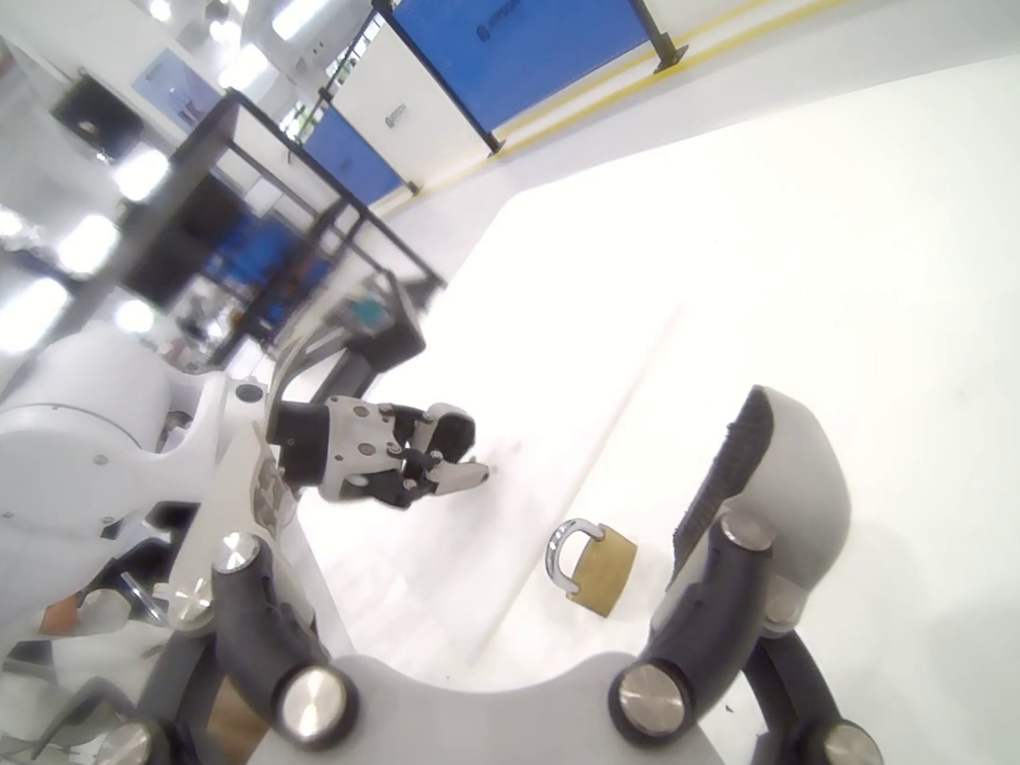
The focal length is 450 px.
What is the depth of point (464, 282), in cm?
66.1
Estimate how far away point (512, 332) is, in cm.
48.4
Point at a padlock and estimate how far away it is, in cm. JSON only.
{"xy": [594, 564], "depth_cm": 24.3}
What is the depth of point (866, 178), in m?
0.276
